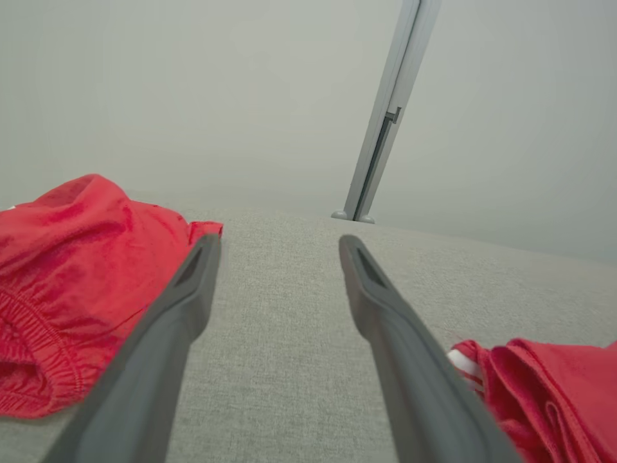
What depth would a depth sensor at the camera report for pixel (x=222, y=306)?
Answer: 0.267 metres
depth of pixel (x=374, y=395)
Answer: 0.225 metres
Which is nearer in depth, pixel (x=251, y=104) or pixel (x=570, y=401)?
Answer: Pixel (x=570, y=401)
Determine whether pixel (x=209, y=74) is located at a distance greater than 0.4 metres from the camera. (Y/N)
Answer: Y
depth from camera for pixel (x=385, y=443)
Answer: 0.200 metres
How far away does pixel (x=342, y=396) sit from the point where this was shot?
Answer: 0.219 metres
